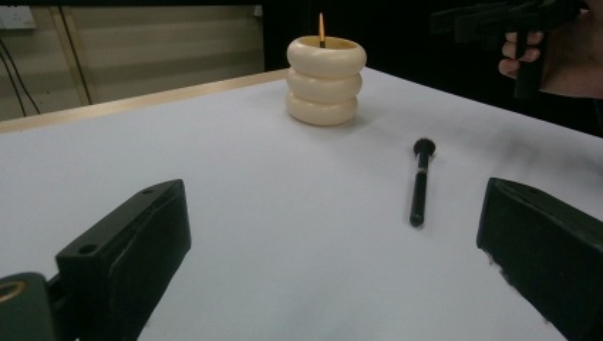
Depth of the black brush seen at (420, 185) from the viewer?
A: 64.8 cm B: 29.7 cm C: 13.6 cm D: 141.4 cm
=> B: 29.7 cm
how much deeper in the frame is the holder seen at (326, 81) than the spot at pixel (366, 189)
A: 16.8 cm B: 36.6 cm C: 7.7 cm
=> C: 7.7 cm
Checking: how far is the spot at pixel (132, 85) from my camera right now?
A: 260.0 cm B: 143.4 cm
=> B: 143.4 cm
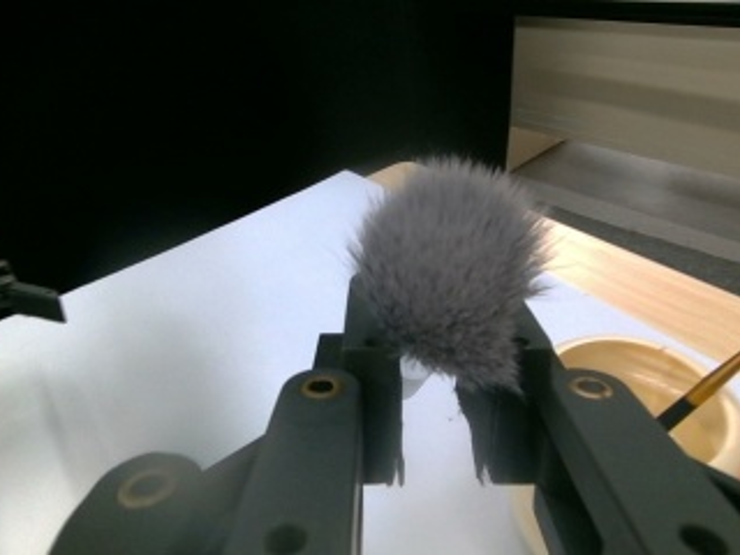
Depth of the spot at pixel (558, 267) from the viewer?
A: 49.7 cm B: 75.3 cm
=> A: 49.7 cm
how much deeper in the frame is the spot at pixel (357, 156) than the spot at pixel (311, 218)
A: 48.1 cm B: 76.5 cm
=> A: 48.1 cm
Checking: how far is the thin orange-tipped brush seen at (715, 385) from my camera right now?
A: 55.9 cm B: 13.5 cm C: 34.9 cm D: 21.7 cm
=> D: 21.7 cm
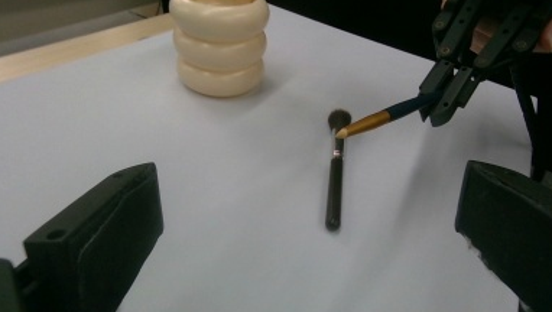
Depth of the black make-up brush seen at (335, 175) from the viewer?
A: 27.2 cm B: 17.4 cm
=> A: 27.2 cm
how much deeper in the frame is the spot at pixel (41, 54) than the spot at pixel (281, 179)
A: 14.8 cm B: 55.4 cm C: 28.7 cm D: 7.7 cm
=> A: 14.8 cm
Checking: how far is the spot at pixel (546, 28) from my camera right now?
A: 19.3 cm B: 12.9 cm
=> A: 19.3 cm
